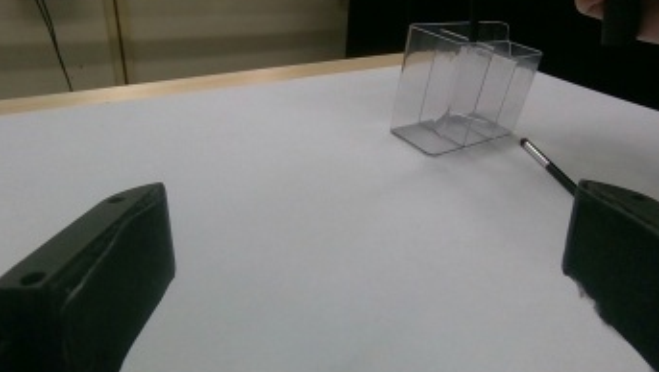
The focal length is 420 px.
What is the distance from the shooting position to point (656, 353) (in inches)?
2.81

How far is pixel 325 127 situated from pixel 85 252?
0.336 m

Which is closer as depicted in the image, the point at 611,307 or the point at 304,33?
the point at 611,307

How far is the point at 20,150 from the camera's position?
30.1 cm

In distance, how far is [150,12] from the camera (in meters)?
1.343

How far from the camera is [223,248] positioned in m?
0.242

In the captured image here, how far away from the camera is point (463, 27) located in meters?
0.388

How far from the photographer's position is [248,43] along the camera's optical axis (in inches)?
63.75

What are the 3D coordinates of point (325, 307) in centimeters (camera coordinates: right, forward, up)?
(-0.2, 21.4, -6.2)

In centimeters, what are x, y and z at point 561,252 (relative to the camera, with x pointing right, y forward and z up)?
(15.2, 27.4, -4.3)

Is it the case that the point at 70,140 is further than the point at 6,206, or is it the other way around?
the point at 70,140

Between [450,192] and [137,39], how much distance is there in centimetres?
136.5

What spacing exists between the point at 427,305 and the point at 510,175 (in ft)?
0.598

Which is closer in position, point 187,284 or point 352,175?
point 187,284

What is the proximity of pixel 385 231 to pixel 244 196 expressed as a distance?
0.097 meters

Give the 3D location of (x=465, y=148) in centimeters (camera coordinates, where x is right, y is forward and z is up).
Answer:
(12.7, 38.8, 3.5)

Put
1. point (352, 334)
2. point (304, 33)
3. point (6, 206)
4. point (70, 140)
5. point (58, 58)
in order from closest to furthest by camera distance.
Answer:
point (352, 334) → point (6, 206) → point (70, 140) → point (58, 58) → point (304, 33)

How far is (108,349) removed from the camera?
6.7 cm

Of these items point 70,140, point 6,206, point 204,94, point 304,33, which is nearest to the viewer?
point 6,206

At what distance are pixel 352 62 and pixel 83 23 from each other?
1.021 metres

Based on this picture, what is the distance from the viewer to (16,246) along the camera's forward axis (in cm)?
22.3

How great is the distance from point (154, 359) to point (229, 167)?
0.161 m

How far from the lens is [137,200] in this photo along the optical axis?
0.259 ft
